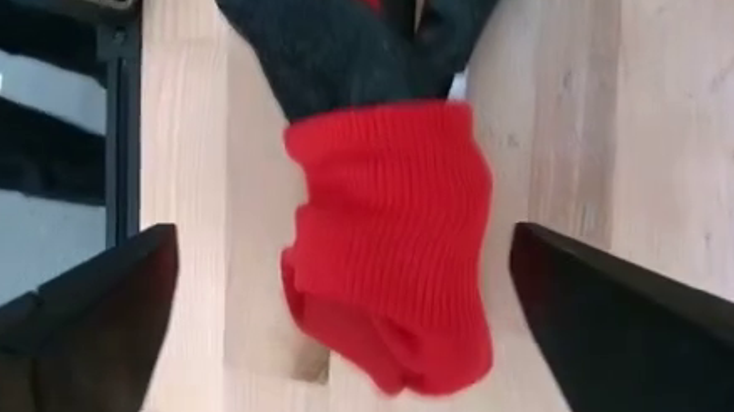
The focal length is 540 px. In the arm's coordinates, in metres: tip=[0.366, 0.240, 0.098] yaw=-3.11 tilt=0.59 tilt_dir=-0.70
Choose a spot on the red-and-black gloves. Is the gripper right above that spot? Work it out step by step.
Red-and-black gloves: pixel (387, 216)
Going straight down, the gripper lands at: (395, 227)
Offset right in the picture ≈ -0.003 m
Offset up in the picture ≈ 0.002 m
Picture right, in the arm's axes = (cos(yaw), sin(yaw)) = (cos(-3.11), sin(-3.11)) = (-1.000, -0.032)
Picture up, in the arm's axes = (-sin(yaw), cos(yaw)) = (0.032, -1.000)
Move = offset right * picture right + offset up * picture up = -0.003 * (-1.000, -0.032) + 0.002 * (0.032, -1.000) = (0.003, -0.002) m
Goal = tip + move = (0.366, 0.240) + (0.003, -0.002) = (0.369, 0.238) m
Length of the move = sqrt(0.003^2 + (-0.002)^2) = 0.004 m
Lined up (within 0.02 m)? 0.004 < 0.02, so yes
